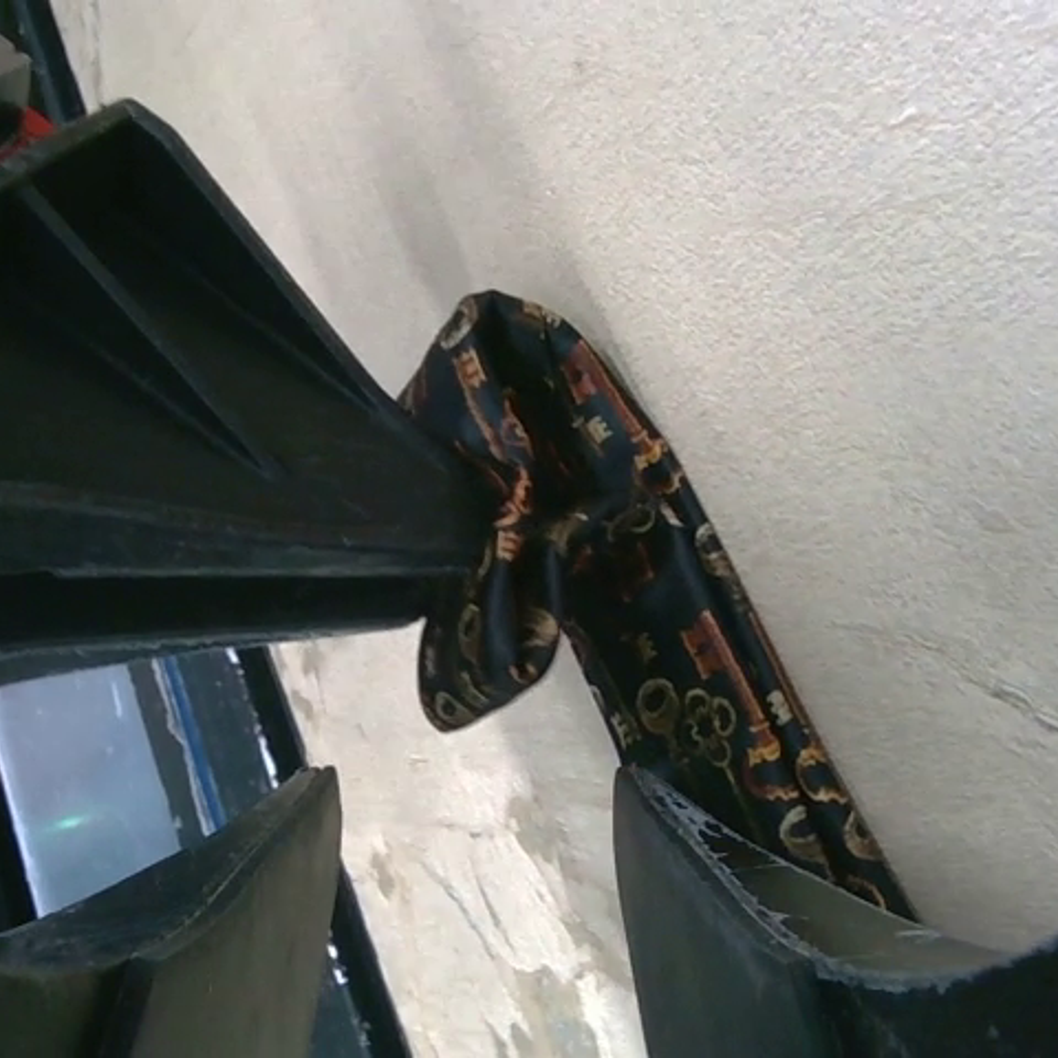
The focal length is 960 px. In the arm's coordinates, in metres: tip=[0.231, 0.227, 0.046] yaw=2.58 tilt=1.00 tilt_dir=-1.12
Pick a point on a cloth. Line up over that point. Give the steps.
Cloth: pixel (607, 571)
Going straight down, the gripper lands at: (616, 719)
Offset right in the picture ≈ -0.004 m
Offset up in the picture ≈ 0.026 m
Picture right, in the arm's axes = (cos(yaw), sin(yaw)) = (cos(2.58), sin(2.58)) = (-0.846, 0.533)
Picture up, in the arm's axes = (-sin(yaw), cos(yaw)) = (-0.533, -0.846)
Move = offset right × picture right + offset up × picture up = -0.004 × (-0.846, 0.533) + 0.026 × (-0.533, -0.846) = (-0.010, -0.024) m
Goal = tip + move = (0.231, 0.227) + (-0.010, -0.024) = (0.221, 0.203) m
Length of the move = √((-0.010)² + (-0.024)²) = 0.026 m
Already lined up (within 0.02 m)? 0.026 ≥ 0.02, so no
